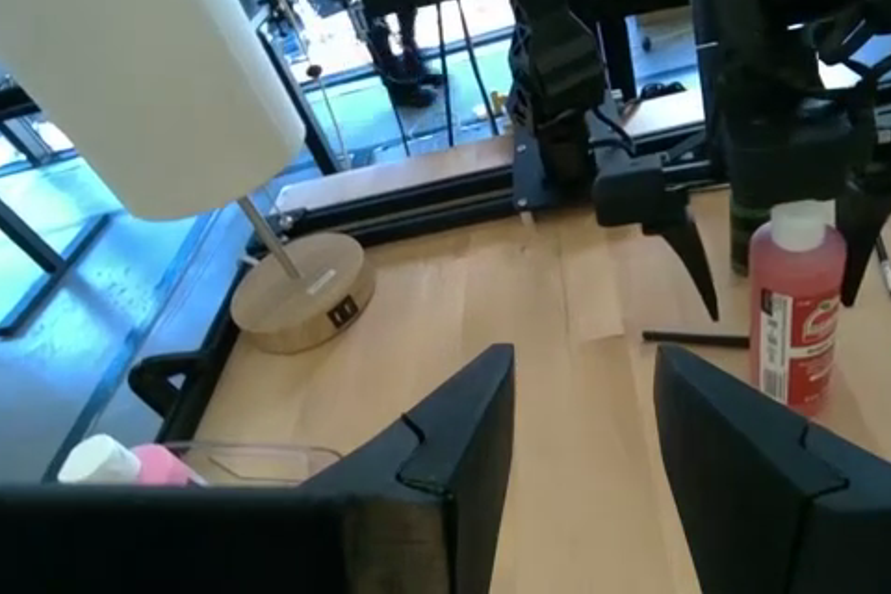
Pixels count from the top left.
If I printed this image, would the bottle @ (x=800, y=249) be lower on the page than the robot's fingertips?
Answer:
No.
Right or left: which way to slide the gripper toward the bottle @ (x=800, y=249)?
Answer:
Right.
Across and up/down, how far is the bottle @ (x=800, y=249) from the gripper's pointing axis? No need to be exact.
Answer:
Right by 13 centimeters, down by 4 centimeters.
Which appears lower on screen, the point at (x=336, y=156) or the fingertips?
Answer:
The fingertips.
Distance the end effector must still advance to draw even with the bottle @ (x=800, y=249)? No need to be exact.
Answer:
Around 20 centimeters.
